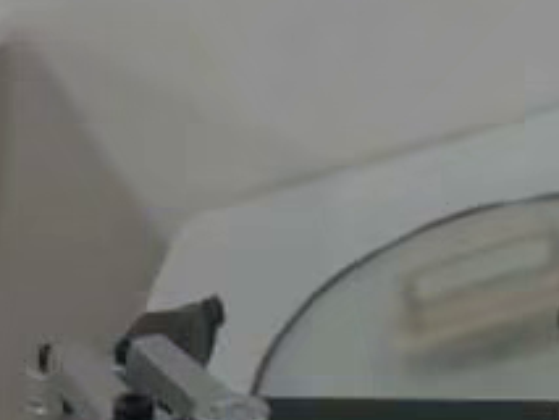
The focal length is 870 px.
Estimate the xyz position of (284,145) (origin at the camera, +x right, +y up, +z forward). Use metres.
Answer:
(0.006, 0.054, 0.715)

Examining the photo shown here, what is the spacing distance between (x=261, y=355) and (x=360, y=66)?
0.25m

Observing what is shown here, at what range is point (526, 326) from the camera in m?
0.46

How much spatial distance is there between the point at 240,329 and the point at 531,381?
0.20m

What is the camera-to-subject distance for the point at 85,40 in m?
0.70

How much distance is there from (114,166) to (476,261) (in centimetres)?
40.0

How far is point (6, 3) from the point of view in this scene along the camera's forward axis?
27.30 inches

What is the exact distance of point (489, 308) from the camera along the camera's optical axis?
428 millimetres

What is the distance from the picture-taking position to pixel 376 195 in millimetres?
647

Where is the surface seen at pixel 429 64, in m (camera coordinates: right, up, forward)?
(0.118, 0.114, 0.663)

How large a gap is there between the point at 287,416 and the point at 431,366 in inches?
11.95

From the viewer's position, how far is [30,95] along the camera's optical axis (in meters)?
0.73

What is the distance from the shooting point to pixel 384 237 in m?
0.59

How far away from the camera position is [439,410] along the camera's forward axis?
166mm

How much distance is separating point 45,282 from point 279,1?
343 millimetres

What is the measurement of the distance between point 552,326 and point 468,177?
0.623 ft

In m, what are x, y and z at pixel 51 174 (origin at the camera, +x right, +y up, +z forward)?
(-0.193, 0.032, 0.761)

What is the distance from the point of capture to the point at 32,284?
81.6 cm

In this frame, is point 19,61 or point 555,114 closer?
point 555,114

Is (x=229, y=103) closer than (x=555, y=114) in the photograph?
No
